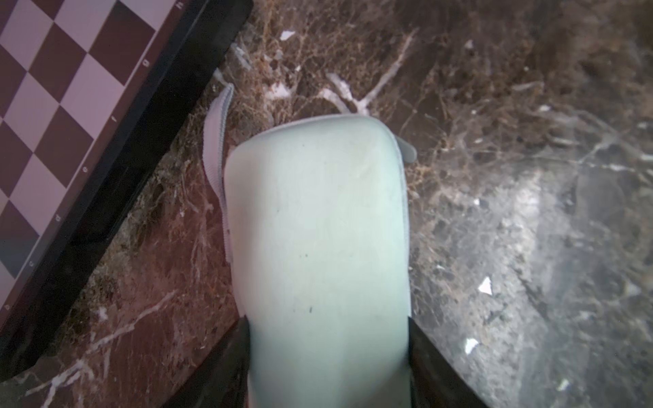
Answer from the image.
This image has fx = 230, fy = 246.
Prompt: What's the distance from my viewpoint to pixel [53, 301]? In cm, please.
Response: 14.7cm

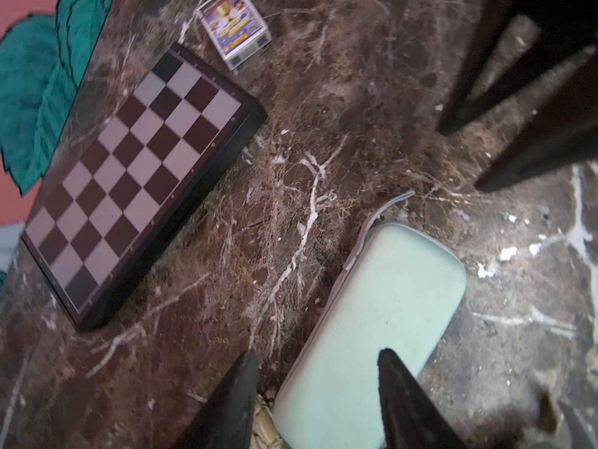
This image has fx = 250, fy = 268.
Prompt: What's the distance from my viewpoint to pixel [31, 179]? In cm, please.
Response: 38.4cm

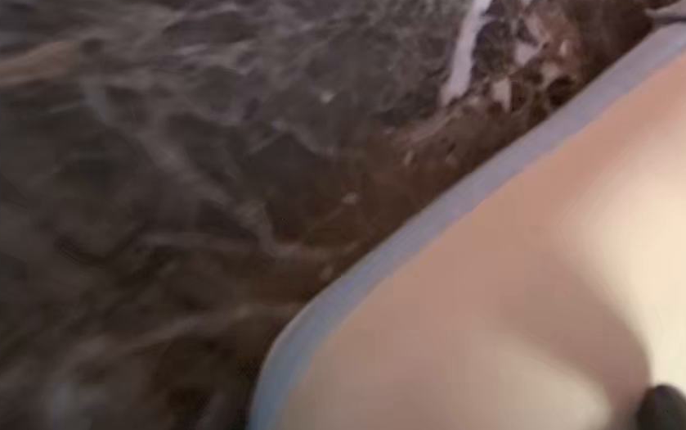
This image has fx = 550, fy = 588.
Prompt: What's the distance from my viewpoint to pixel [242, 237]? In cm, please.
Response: 10.6cm

